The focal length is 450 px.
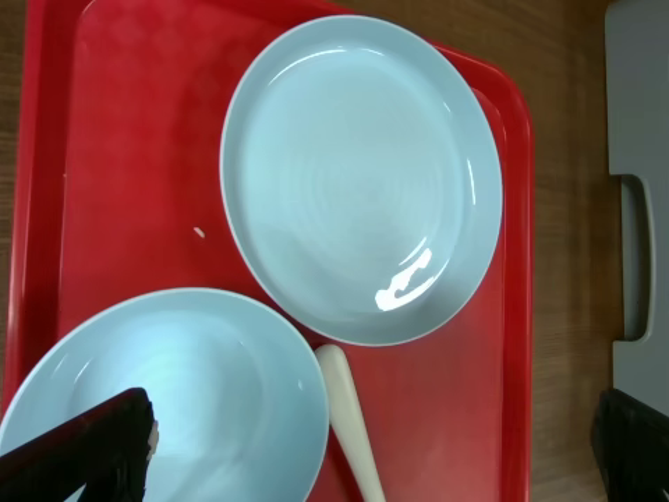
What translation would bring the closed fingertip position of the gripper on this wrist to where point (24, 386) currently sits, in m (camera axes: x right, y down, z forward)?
(-0.109, 0.011, 0.062)

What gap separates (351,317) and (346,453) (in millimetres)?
77

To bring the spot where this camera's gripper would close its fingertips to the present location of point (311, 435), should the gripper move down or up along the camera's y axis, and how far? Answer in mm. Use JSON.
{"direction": "down", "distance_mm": 51}

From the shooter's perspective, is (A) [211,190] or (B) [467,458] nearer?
(A) [211,190]

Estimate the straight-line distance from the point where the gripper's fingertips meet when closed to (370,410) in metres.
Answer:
0.188

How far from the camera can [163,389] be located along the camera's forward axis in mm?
220

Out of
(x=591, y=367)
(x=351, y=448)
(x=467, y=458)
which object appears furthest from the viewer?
(x=591, y=367)

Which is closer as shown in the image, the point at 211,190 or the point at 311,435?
the point at 311,435

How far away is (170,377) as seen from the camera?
0.221 m

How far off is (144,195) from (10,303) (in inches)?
2.70

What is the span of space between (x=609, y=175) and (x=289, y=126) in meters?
0.315

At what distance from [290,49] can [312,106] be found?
32mm

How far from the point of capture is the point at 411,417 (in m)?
0.285

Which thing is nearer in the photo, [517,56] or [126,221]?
[126,221]

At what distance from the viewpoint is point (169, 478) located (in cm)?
21.9

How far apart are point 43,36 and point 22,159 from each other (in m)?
0.052

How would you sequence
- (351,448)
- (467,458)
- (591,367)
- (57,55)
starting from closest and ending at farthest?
1. (57,55)
2. (351,448)
3. (467,458)
4. (591,367)

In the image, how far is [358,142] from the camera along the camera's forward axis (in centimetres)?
27.4

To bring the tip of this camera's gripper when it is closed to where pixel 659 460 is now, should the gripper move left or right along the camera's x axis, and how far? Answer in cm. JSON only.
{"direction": "right", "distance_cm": 4.5}

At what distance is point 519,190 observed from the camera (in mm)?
324

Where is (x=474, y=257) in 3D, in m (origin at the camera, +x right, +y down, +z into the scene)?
(0.093, 0.004, 0.293)

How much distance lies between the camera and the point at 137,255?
219 mm

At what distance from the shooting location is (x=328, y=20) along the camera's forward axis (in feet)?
0.817

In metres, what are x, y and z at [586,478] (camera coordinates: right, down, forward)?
(0.215, 0.195, 0.364)

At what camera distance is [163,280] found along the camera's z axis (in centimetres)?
22.4

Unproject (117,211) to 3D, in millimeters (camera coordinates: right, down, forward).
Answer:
(-99, -18, 216)

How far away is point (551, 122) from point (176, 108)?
0.291 m
